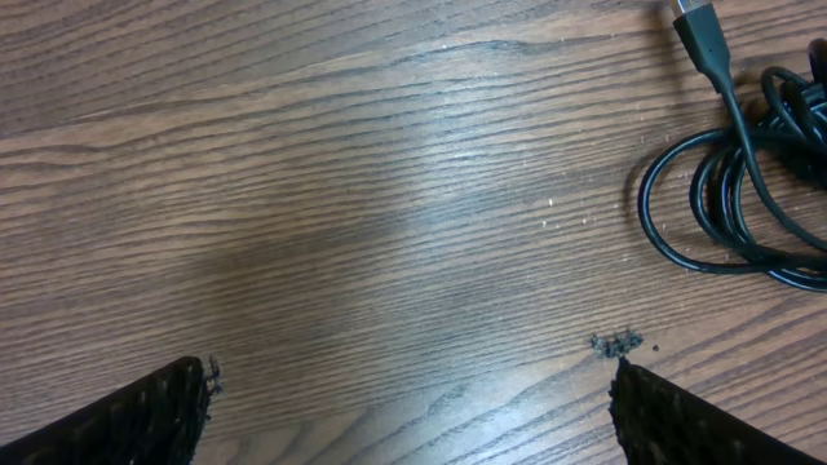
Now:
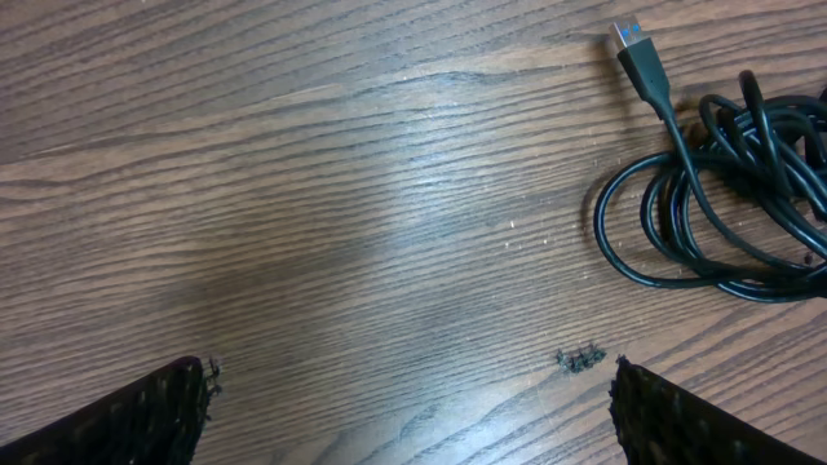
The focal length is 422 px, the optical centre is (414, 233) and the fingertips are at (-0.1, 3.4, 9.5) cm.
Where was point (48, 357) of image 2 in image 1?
[87, 320]
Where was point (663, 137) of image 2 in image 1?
[717, 113]
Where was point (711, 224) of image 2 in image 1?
[765, 207]
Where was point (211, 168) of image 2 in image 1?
[245, 137]
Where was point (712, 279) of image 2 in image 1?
[763, 266]
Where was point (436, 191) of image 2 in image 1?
[472, 166]
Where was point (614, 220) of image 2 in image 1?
[659, 200]
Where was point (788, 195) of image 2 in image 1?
out of view
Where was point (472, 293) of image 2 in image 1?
[506, 272]
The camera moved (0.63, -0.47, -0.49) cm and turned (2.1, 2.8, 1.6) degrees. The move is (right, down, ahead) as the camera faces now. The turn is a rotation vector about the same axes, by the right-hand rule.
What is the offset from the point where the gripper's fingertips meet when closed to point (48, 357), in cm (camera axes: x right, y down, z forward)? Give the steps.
In image 1: (87, 320)
Lens distortion: small
Without the rotation = (87, 320) rotated by (-2.1, -2.8, -1.6) degrees = (52, 350)
Parallax in y = 350 - 357 = -7 px, too small to triangulate
Estimated depth ≈ 18.9 cm
Right of the camera ≈ -16.7 cm
Down from the camera ≈ 5.6 cm
From the fingertips = (right, down, depth) - fingertips = (-16.7, 5.6, 18.9) - (-0.1, 3.4, 9.5) = (-16.6, 2.2, 9.4) cm
Would the fingertips close on that exact spot? no
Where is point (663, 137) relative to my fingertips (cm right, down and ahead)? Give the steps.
In image 1: (717, 113)
Lens distortion: small, but the point shifts too little to triangulate reliably
Estimated depth ≈ 21.5 cm
Right of the camera = (x - centre x) · depth / focal length = (663 - 414) · 21.5 / 422 = 12.7 cm
Down from the camera = (y - centre y) · depth / focal length = (137 - 233) · 21.5 / 422 = -4.9 cm
From the fingertips = (right, down, depth) - fingertips = (12.7, -4.9, 21.5) - (-0.1, 3.4, 9.5) = (12.8, -8.3, 12.0) cm
Would the fingertips close on that exact spot? no
